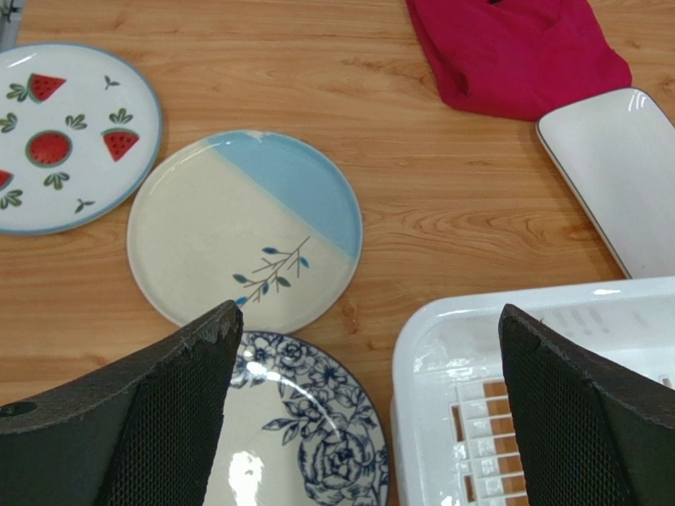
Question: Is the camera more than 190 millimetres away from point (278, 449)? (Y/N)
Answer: Y

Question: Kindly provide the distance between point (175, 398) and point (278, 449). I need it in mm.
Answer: 335 millimetres

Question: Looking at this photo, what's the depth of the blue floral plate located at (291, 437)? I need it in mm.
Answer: 415 millimetres

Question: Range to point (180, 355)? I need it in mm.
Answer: 105 millimetres

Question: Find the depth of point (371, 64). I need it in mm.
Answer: 572 millimetres

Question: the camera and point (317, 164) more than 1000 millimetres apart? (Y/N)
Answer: N

